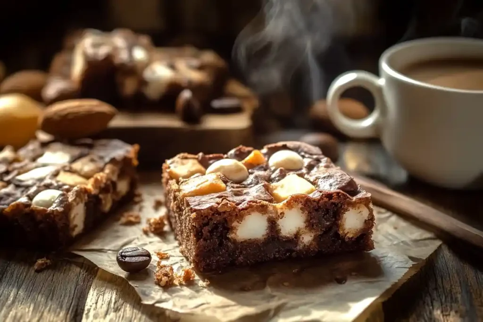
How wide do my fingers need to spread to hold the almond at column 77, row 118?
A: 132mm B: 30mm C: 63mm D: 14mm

D

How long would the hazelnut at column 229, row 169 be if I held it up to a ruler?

13mm

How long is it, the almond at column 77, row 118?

29mm

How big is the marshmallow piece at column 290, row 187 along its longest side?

14mm

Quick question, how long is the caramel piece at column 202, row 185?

14mm

